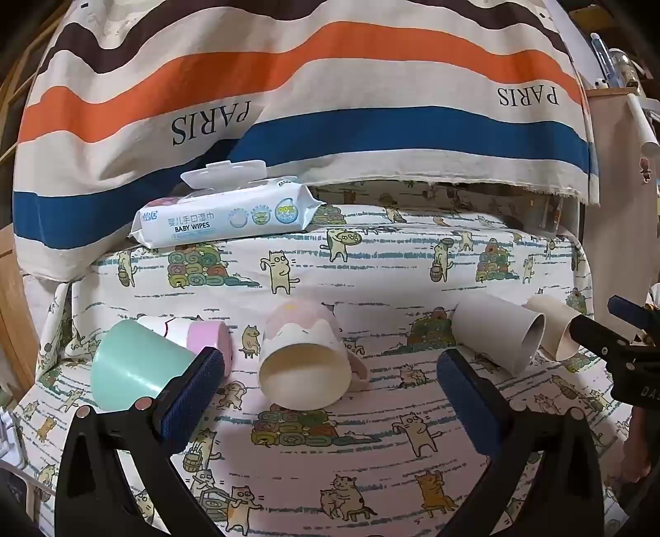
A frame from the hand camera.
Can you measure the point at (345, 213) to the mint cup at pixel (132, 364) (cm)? A string stretched from the point at (345, 213) to the mint cup at pixel (132, 364) would measure 32 centimetres.
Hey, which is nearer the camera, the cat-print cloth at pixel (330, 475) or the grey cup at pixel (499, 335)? Measured from the camera, the closer of the cat-print cloth at pixel (330, 475) and the grey cup at pixel (499, 335) is the cat-print cloth.
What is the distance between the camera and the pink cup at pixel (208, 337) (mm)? The pink cup at pixel (208, 337) lies at roughly 234 millimetres from the camera.
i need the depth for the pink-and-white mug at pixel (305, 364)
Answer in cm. The depth of the pink-and-white mug at pixel (305, 364) is 21 centimetres.
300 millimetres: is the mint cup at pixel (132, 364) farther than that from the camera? no
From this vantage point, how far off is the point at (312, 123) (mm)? Along the camera's viewing axis, the point at (312, 123) is 285 millimetres out.
